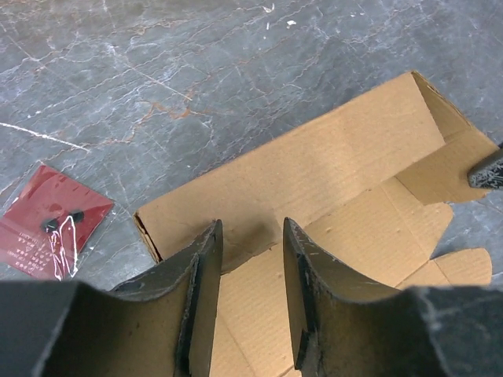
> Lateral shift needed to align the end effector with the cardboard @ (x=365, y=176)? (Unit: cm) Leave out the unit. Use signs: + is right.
+6.3
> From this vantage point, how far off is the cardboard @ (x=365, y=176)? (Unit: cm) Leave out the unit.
16.9
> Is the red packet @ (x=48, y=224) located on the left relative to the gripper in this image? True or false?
true
